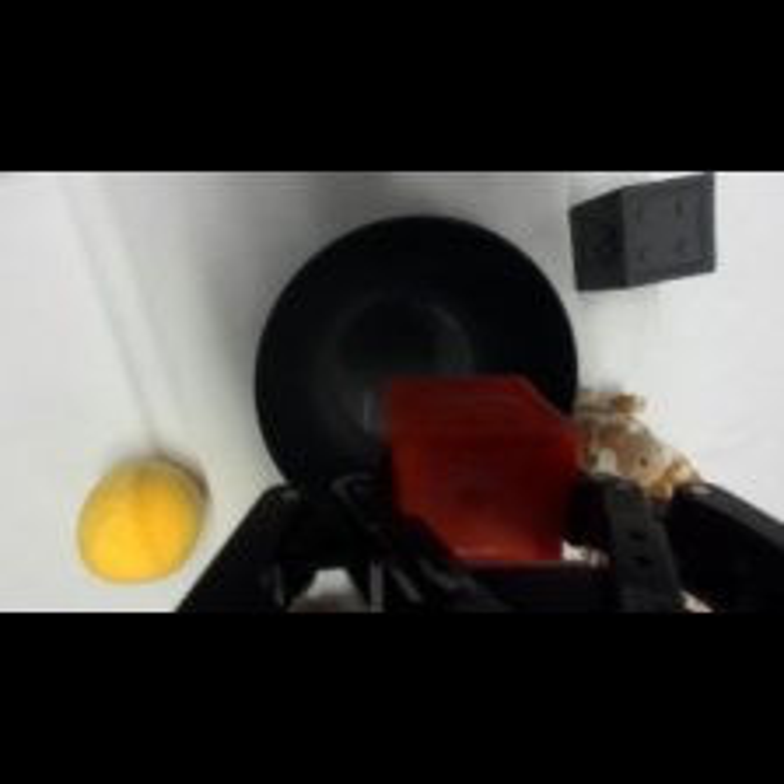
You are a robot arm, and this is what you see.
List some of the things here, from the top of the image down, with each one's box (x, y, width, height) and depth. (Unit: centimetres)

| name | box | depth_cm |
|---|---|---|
| black block | [570, 175, 148, 115] | 23.7 |
| black bowl | [256, 217, 322, 273] | 27.7 |
| brown and white toy | [574, 392, 130, 108] | 25.7 |
| yellow ball | [77, 462, 126, 122] | 23.2 |

